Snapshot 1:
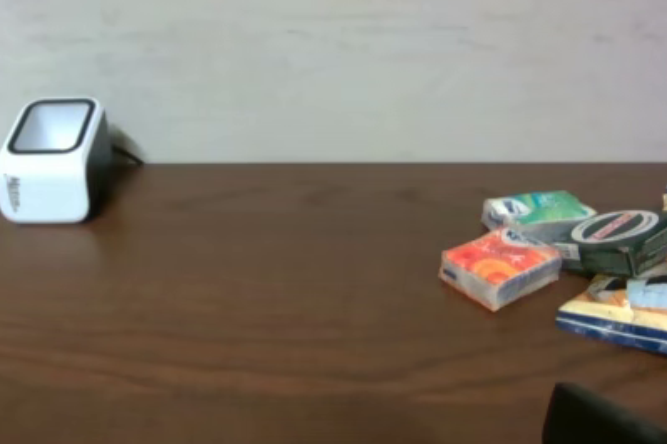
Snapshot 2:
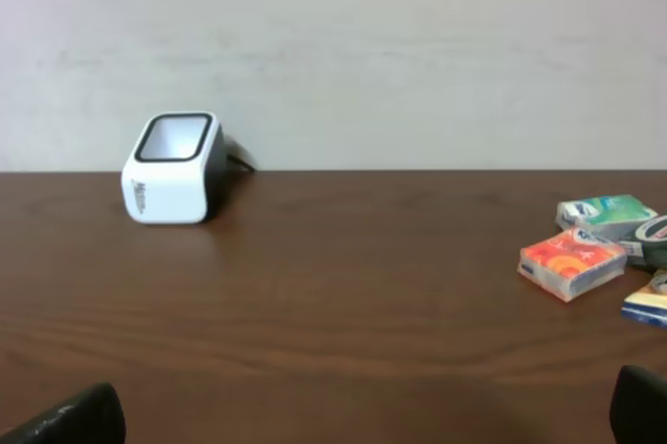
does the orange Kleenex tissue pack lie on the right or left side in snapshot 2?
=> right
